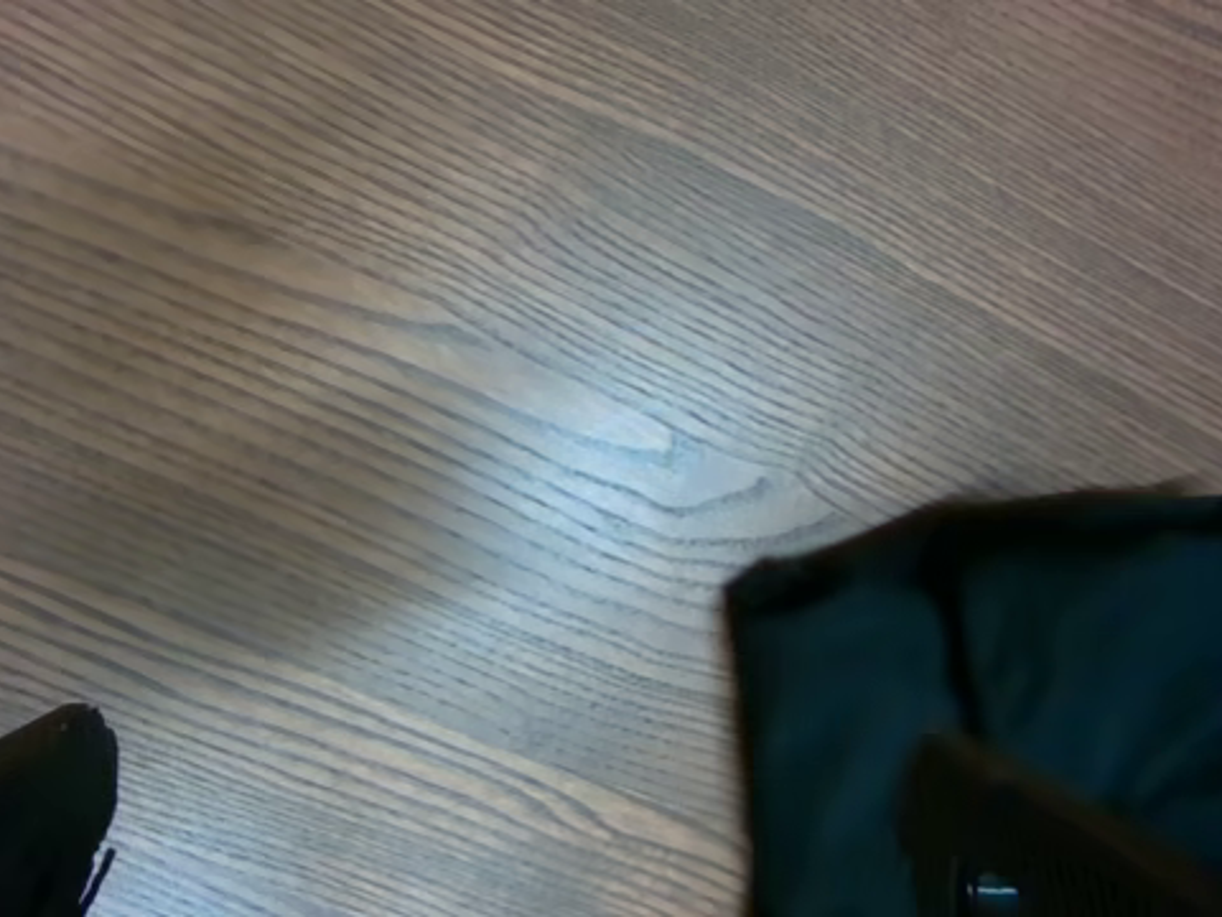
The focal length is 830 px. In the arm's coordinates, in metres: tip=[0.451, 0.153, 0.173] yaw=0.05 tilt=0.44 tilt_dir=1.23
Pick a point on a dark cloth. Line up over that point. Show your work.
Dark cloth: at (1088, 627)
Spot straight below the gripper: (414, 537)
Error right in the image ≈ 0.247 m
Error up in the image ≈ -0.036 m
Image right, in the arm's axes = (cos(yaw), sin(yaw)) = (cos(0.05), sin(0.05)) = (0.999, 0.050)
Image up, in the arm's axes = (-sin(yaw), cos(yaw)) = (-0.050, 0.999)
Move = error right · image right + error up · image up = 0.247 · (0.999, 0.050) + (-0.036) · (-0.050, 0.999) = (0.249, -0.024) m
Goal = tip + move = (0.451, 0.153) + (0.249, -0.024) = (0.700, 0.129) m
Distance to move = √(0.249² + (-0.024)²) = 0.250 m
Lined up before the move (within 0.02 m)? 0.250 ≥ 0.02, so no
